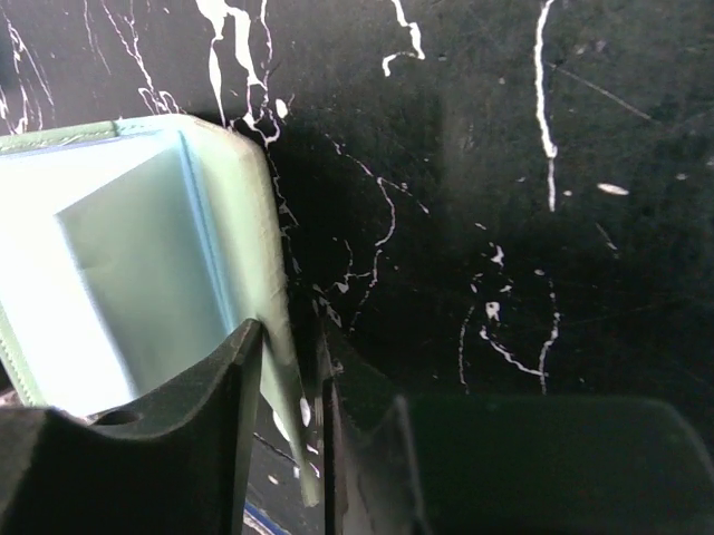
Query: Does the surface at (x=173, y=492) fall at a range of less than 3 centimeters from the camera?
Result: No.
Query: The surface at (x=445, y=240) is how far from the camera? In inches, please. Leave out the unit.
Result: 4.4
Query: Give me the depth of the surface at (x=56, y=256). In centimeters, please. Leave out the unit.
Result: 12.6
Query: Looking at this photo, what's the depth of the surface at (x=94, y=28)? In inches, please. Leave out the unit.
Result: 6.5
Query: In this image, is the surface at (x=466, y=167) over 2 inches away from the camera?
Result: Yes.
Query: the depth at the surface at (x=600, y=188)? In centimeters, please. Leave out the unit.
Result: 8.8
